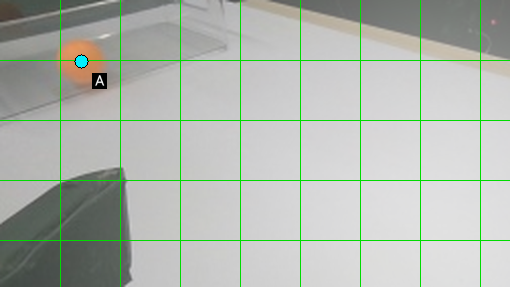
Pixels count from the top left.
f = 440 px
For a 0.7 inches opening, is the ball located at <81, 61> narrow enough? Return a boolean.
False
